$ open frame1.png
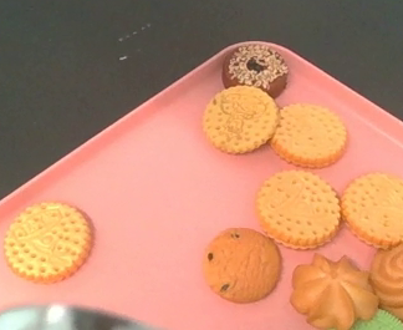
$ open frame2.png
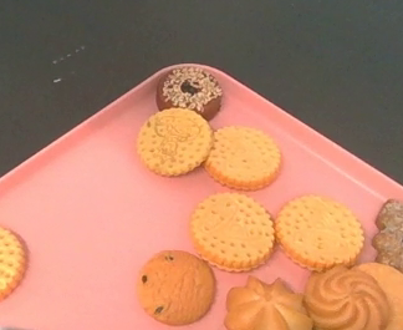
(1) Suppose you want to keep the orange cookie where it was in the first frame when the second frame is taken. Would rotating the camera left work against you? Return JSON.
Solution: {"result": "no"}
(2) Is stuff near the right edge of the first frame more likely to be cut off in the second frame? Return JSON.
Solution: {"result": "no"}
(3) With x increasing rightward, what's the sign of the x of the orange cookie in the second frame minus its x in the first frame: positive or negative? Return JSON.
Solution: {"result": "negative"}
